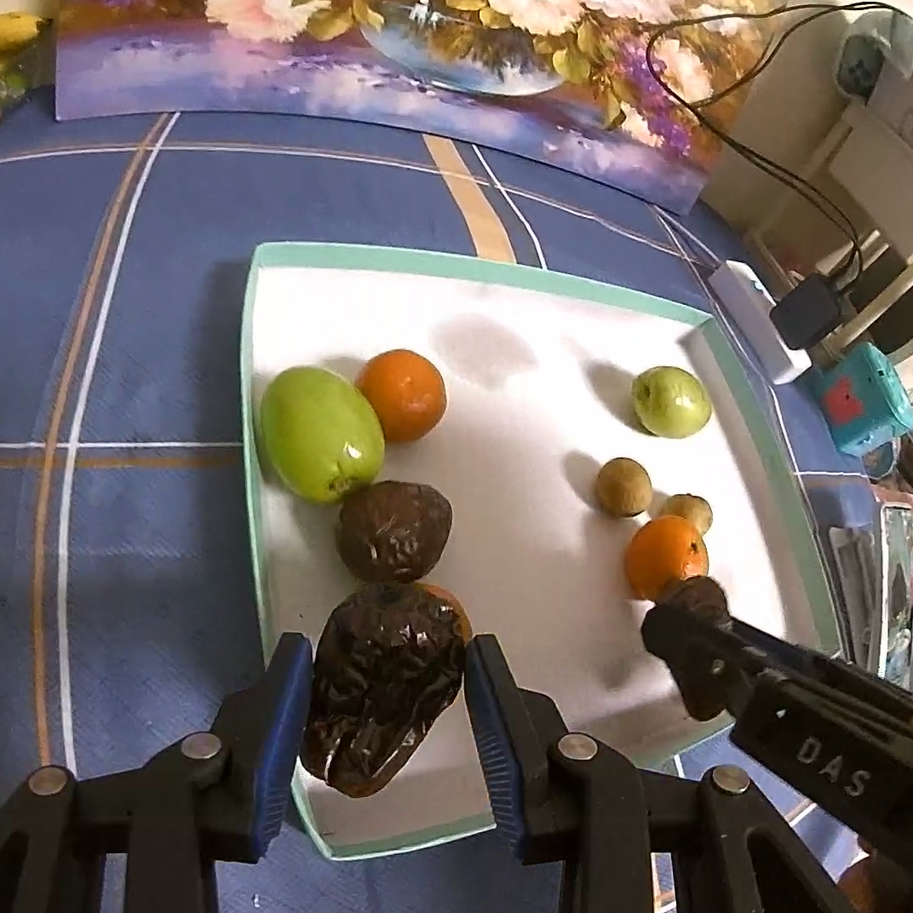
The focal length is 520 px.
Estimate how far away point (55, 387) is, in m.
0.183
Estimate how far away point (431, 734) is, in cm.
16.9
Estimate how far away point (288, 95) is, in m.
0.297
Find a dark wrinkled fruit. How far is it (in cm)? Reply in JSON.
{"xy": [395, 532], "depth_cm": 16.3}
